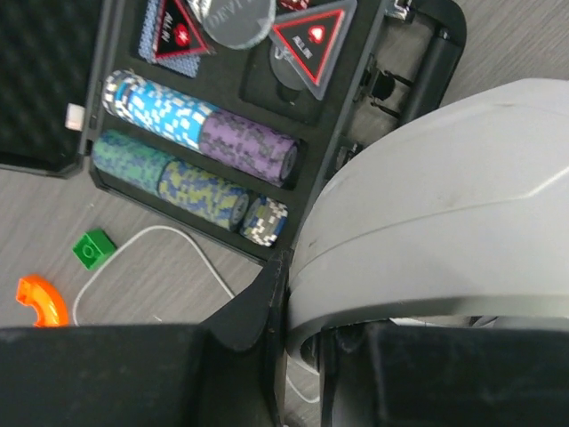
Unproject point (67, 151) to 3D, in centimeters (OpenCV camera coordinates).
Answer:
(-19.6, -5.6, 35.8)

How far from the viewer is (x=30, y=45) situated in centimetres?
32.4

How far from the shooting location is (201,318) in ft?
1.37

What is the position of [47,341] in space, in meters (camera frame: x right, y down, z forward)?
(-0.021, 0.011, 0.034)

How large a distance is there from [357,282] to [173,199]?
0.27 meters

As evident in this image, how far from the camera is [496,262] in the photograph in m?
0.05

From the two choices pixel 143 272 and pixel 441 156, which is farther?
pixel 143 272

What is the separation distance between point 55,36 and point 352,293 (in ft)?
1.19

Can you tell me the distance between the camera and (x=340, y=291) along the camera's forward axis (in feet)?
0.25

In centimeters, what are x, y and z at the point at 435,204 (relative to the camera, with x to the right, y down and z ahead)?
(2.6, -0.2, 6.4)

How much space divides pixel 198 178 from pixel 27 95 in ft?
0.55

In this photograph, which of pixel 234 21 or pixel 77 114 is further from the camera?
pixel 77 114

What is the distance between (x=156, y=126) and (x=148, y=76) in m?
0.05

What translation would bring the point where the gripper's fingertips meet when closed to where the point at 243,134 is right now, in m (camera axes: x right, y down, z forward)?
(-0.037, -0.077, 0.139)

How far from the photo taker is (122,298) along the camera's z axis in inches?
17.71

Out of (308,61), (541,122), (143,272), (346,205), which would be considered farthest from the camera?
(143,272)

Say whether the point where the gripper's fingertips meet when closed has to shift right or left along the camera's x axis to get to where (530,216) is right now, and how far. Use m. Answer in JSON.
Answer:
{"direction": "right", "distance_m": 0.029}

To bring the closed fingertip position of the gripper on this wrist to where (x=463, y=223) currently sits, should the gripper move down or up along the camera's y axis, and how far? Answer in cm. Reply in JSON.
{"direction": "up", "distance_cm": 1.7}

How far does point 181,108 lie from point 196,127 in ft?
0.07

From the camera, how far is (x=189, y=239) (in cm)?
39.8

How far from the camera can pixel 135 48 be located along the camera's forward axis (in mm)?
323

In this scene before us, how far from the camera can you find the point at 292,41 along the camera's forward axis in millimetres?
278

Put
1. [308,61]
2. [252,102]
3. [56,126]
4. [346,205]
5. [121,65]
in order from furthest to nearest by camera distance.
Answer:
[56,126] → [121,65] → [252,102] → [308,61] → [346,205]

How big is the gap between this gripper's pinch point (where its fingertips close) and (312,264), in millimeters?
60

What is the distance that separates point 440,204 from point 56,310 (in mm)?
521

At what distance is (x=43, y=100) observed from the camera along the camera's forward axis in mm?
342

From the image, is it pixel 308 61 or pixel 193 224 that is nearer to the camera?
pixel 308 61
